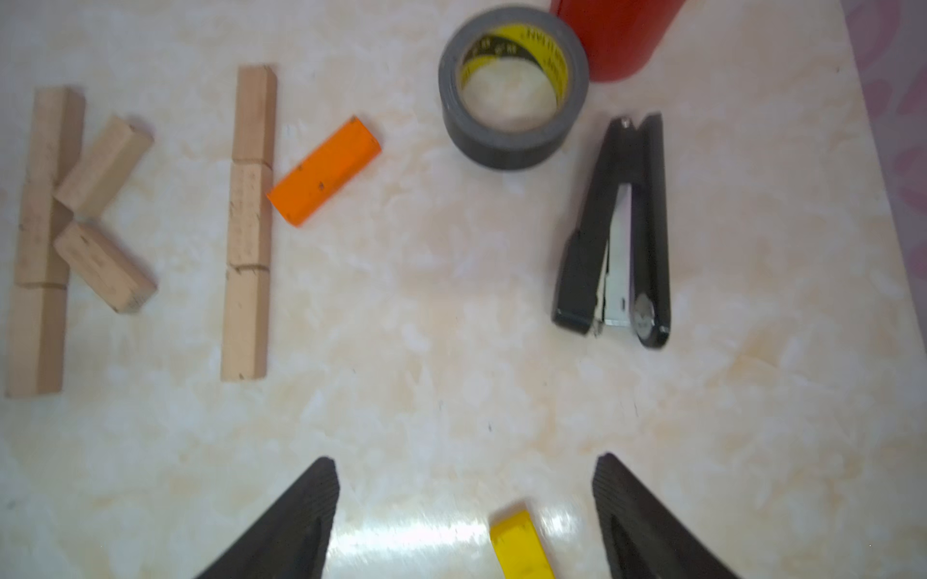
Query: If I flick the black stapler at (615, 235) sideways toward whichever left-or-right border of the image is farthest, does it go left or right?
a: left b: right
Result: a
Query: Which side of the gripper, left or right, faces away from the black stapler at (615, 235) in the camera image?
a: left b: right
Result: a
